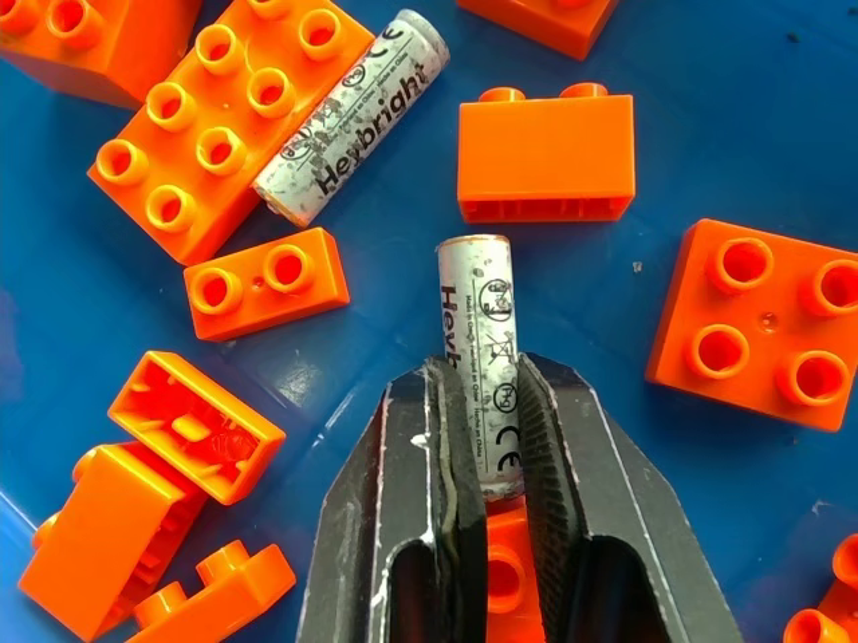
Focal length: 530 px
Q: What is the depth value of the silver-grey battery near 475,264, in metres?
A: around 0.091 m
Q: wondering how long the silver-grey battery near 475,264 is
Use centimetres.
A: around 4.6 cm
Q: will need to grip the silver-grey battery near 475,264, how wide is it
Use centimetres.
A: around 1.0 cm
